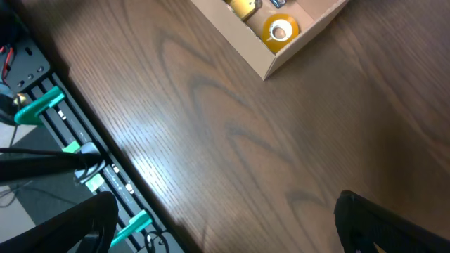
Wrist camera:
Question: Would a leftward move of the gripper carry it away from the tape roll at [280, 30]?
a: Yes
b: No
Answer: a

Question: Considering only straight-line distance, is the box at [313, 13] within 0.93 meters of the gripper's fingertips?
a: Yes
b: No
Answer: a

